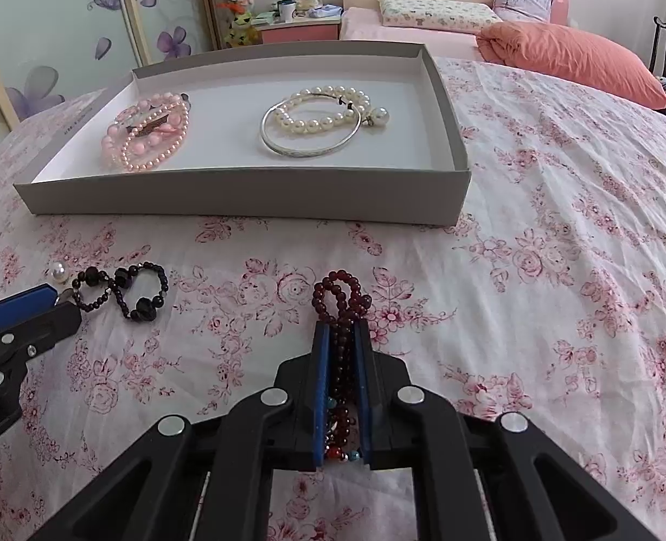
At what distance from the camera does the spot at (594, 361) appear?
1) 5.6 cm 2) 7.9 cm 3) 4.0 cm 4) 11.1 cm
4
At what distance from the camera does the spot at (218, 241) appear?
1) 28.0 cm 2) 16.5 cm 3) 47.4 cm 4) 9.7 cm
2
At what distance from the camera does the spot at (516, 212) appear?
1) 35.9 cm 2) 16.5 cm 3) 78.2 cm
2
